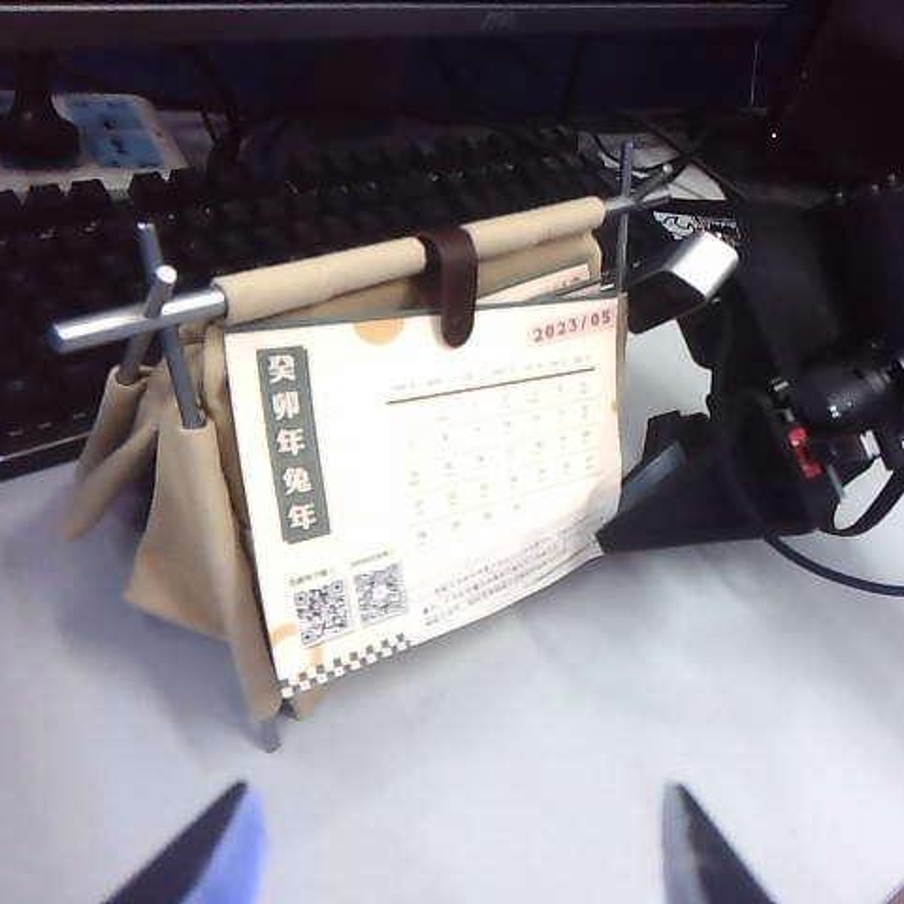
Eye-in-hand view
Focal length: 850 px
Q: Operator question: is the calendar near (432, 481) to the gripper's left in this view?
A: yes
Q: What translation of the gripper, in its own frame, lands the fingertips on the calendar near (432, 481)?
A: 2.9 cm left, 6.6 cm down and 17.8 cm forward
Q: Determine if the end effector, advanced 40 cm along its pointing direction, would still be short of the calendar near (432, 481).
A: no
